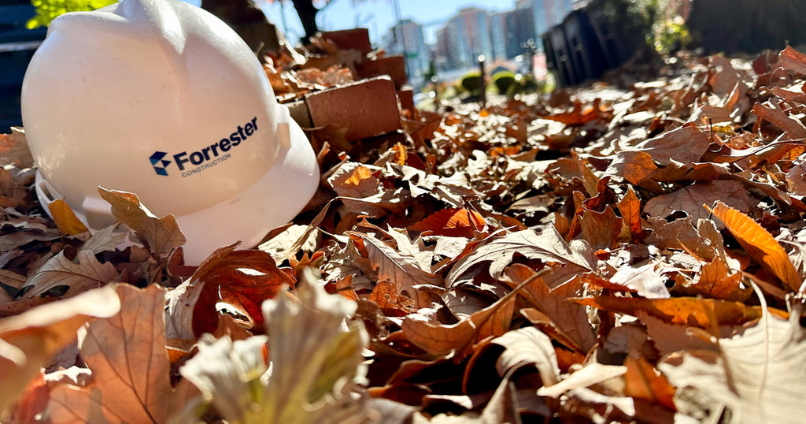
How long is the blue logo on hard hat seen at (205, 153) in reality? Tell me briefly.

Roughly 10.5 cm at its longest.

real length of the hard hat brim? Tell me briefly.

I make the hard hat brim about 27.9 cm.

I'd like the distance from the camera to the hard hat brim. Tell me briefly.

Roughly 68.0 cm.

